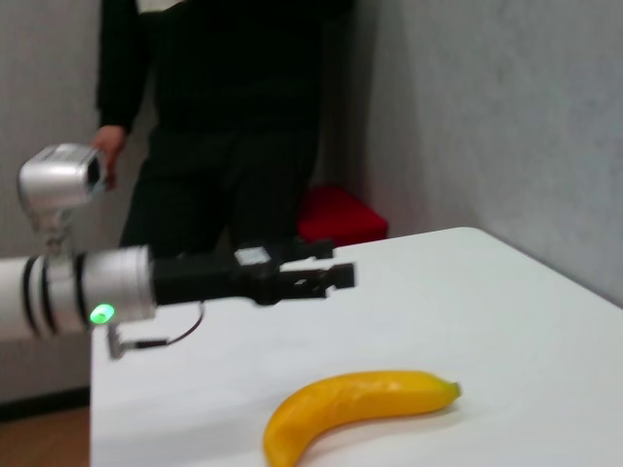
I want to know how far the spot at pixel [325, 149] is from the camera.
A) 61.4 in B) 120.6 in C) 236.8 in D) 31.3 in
A) 61.4 in
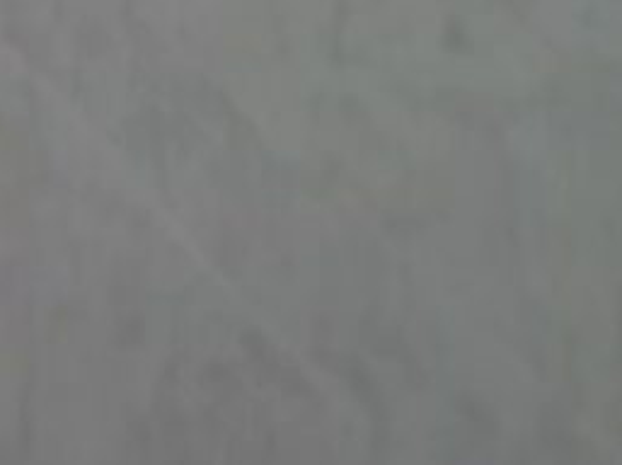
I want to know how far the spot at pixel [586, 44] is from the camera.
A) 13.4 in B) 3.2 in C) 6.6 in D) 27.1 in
D) 27.1 in
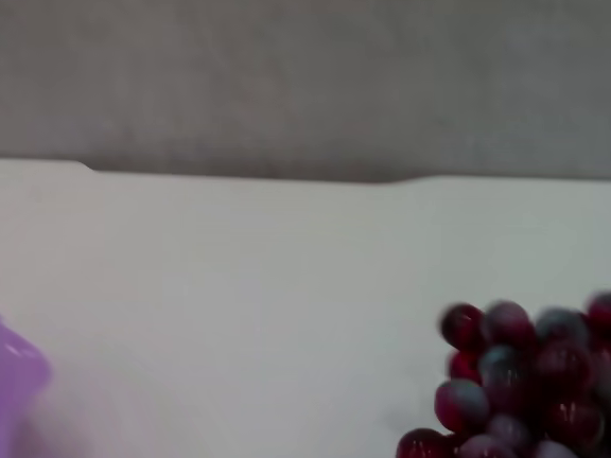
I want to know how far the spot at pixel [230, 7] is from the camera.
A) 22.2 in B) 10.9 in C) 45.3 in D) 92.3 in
A) 22.2 in
